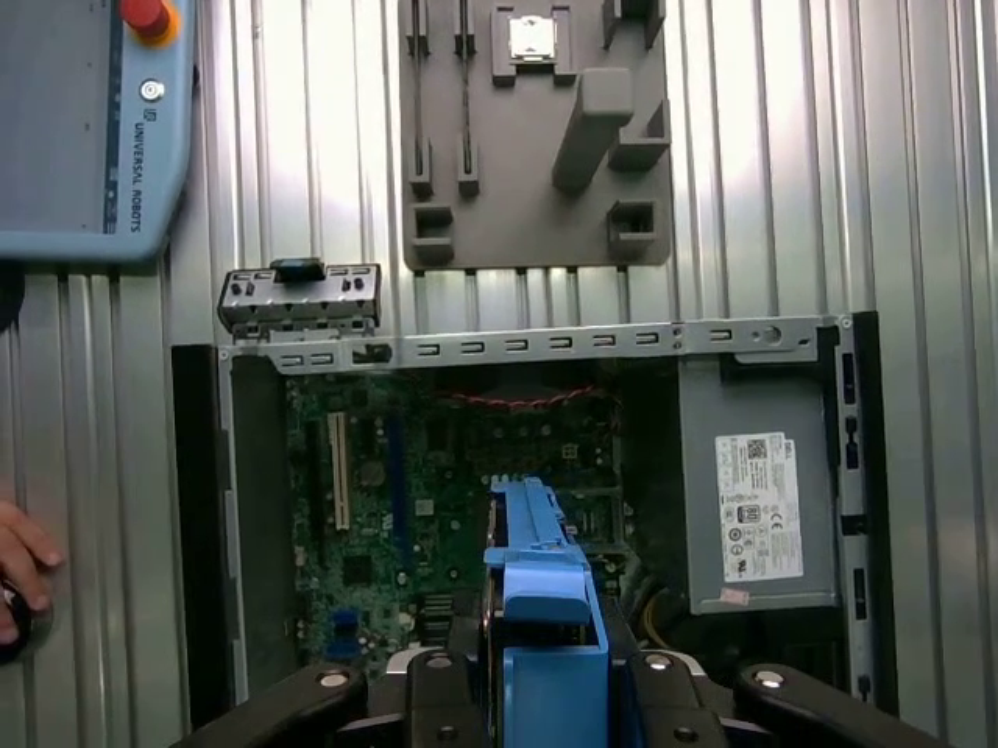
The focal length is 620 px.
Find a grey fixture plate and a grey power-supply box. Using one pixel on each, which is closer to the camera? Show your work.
Grey fixture plate: at (538, 141), depth ≈ 47.6 cm
Grey power-supply box: at (757, 491), depth ≈ 32.5 cm
Comparison: 32.5 < 47.6
Closer to the camera: grey power-supply box
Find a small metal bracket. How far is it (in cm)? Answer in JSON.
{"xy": [300, 296], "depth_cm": 34.6}
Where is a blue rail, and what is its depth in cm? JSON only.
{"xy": [543, 577], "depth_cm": 12.8}
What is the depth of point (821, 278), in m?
0.491
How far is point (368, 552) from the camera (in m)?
0.459
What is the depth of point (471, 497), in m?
0.461
